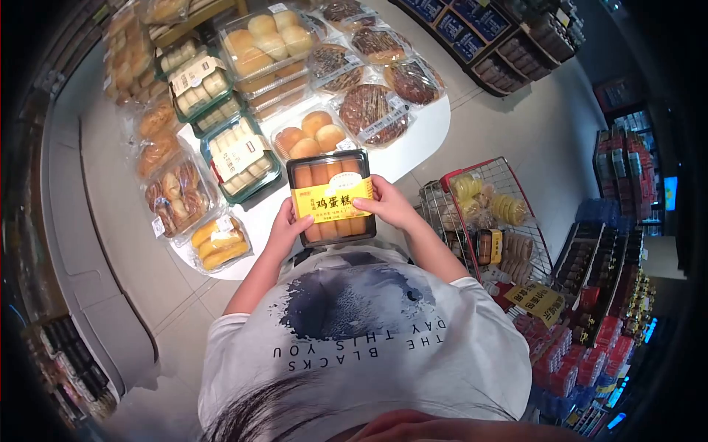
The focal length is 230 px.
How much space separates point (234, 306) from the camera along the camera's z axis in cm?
35.0

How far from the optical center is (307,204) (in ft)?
1.20

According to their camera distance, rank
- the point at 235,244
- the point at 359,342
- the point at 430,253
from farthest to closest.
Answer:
the point at 235,244
the point at 430,253
the point at 359,342

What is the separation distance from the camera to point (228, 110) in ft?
1.62

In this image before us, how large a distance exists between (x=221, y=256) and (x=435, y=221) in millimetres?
767

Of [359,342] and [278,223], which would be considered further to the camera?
[278,223]

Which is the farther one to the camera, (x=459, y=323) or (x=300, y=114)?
(x=300, y=114)

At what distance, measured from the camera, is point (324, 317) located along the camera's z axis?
23.7cm

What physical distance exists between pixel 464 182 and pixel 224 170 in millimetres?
803

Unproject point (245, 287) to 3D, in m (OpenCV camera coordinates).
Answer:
(-0.181, 0.124, 0.364)

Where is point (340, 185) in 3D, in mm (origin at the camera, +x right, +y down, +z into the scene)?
(-10, -52, 360)

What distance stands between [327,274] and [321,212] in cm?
11.2

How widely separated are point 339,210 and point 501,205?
73.7cm

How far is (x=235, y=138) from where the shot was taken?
1.586 ft

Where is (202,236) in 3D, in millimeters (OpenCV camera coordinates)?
(-422, 54, 564)

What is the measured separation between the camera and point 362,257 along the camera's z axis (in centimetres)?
40.1

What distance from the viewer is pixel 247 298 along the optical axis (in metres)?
0.35

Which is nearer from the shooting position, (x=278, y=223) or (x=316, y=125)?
(x=278, y=223)

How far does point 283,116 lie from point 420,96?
48.1 cm

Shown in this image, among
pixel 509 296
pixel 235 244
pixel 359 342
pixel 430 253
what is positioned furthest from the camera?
pixel 509 296

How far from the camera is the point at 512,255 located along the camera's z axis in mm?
758

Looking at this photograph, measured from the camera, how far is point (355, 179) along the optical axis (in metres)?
0.36

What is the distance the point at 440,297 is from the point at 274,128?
616mm
